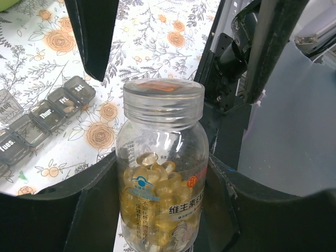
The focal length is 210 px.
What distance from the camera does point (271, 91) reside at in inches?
19.01

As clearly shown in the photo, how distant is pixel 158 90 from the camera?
8.9 centimetres

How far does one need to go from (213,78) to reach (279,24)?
352 millimetres

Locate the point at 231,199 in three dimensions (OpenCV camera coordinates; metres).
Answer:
(0.024, 0.026, 0.074)

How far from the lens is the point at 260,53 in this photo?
85mm

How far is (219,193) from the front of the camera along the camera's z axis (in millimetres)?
88

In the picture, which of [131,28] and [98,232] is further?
[131,28]

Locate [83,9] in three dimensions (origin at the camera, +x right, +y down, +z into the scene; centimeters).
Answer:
(-3.4, -5.0, 8.5)

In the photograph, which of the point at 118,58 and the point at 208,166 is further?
the point at 118,58

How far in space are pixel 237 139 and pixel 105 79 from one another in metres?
0.264

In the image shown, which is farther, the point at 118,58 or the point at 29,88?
the point at 118,58

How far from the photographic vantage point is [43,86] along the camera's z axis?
298 millimetres

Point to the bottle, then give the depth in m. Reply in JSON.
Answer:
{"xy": [160, 132], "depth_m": 0.092}

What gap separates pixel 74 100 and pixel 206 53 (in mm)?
295

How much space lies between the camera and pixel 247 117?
42.4cm

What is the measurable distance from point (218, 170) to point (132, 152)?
42mm

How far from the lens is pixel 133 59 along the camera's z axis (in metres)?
0.372

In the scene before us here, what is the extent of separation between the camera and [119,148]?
10.5cm
